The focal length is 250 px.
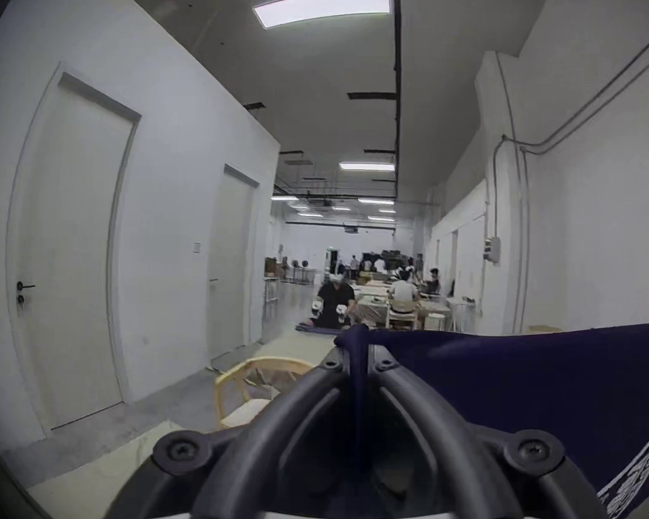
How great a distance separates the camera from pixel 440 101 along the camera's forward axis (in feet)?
14.844

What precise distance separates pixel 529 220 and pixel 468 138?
14.660ft

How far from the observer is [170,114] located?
63.19 inches

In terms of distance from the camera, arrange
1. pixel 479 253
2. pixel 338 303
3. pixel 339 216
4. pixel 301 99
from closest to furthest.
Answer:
pixel 338 303 < pixel 479 253 < pixel 301 99 < pixel 339 216

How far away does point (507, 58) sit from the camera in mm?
2516

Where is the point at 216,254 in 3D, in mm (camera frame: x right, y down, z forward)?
(-1220, -49, 2629)

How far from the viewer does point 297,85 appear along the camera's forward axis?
4.788 m

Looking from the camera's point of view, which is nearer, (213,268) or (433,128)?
(213,268)

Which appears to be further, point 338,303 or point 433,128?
point 433,128

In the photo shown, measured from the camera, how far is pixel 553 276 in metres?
2.285

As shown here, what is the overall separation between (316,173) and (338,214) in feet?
7.918

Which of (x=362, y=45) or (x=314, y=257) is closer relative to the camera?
(x=362, y=45)

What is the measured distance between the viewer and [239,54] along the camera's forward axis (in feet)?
12.039

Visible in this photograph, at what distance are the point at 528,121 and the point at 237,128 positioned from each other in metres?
4.217

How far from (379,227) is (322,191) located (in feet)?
9.130

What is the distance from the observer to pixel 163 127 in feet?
5.207

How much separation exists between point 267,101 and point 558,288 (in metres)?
7.205

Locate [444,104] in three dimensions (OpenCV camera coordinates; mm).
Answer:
(2755, -3713, 4597)

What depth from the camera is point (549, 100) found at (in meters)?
1.960

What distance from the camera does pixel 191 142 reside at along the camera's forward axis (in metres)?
1.939

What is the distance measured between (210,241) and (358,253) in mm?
5720

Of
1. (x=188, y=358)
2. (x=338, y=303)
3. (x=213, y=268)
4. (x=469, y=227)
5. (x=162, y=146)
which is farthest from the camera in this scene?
(x=469, y=227)

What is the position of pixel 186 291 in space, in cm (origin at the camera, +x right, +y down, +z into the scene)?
(-134.7, 31.5, 216.5)
